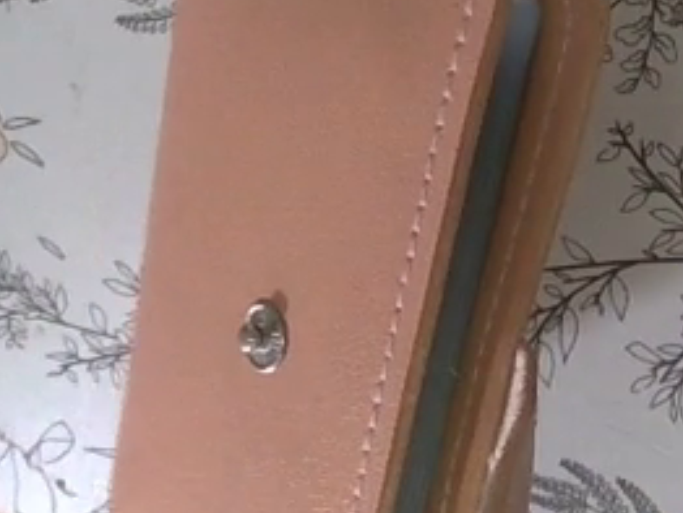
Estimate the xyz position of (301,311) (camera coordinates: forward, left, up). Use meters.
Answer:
(0.126, 0.005, -0.006)

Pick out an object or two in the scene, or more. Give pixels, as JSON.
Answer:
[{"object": "thin strap", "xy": [507, 462]}]

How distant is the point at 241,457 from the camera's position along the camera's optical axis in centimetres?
13.8

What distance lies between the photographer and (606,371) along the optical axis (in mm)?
160

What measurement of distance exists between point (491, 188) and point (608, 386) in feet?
0.183

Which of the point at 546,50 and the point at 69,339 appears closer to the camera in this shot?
the point at 546,50

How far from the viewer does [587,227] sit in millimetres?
155

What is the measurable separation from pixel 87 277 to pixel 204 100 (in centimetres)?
5.9

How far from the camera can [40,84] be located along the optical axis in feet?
0.595

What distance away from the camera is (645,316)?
15.5 cm

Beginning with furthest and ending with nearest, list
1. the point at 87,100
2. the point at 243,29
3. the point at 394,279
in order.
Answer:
the point at 87,100 > the point at 243,29 > the point at 394,279

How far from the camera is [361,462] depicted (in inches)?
4.65

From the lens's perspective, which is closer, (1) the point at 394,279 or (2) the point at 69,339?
(1) the point at 394,279

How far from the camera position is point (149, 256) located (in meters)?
0.158

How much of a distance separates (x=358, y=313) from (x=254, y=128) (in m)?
0.031

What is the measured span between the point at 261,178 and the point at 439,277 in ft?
0.107

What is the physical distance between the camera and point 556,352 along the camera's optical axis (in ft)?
0.530

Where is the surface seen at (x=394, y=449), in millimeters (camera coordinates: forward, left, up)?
(115, -6, -21)
